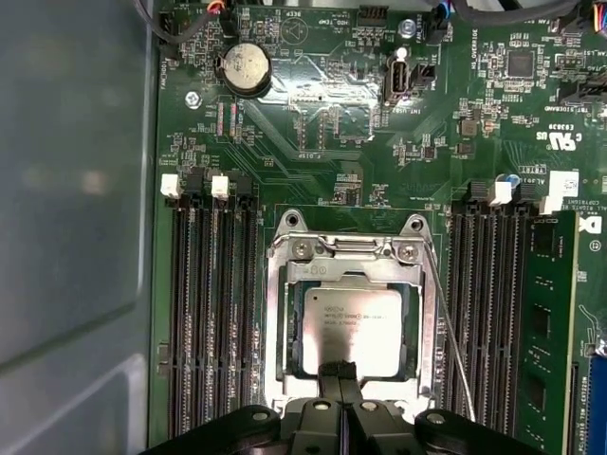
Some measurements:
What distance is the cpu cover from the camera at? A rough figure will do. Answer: 168 mm
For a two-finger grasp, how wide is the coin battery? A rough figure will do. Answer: 22 mm
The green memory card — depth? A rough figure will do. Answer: 149 mm
